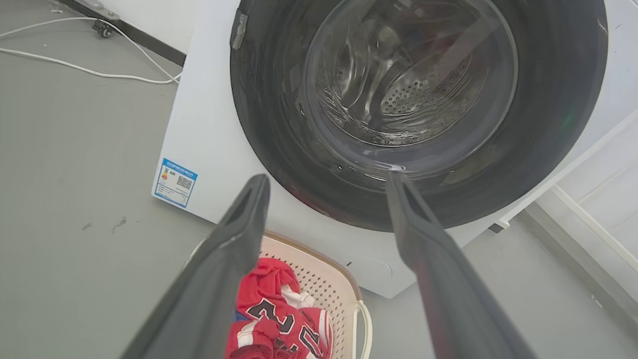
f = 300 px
As for the surface at column 584, row 266 and the surface at column 86, row 288, the farther away is the surface at column 584, row 266.
The surface at column 477, row 232 is at a depth of 0.552m.
The surface at column 410, row 98 lies at roughly 0.468m from the camera.
Of the two, the surface at column 598, row 174 and the surface at column 55, row 98, the farther is the surface at column 598, row 174.
The camera is separated from the surface at column 376, row 117 by 0.497m.
The straight-line distance between the surface at column 55, row 98 and the surface at column 584, row 266 is 2.269m.
